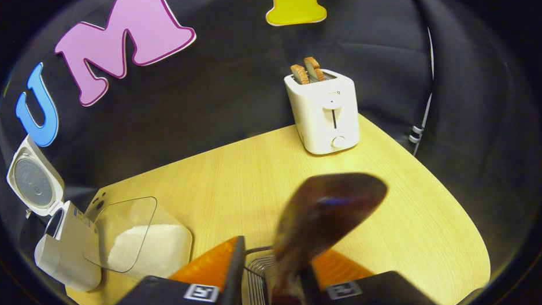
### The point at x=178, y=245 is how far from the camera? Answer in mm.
250 mm

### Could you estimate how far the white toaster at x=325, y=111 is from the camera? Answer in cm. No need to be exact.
33 cm

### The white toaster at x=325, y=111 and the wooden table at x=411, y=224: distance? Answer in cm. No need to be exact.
26 cm

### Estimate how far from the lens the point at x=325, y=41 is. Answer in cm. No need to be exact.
39 cm

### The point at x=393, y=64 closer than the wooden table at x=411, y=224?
no

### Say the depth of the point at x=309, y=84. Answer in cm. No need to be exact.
33 cm

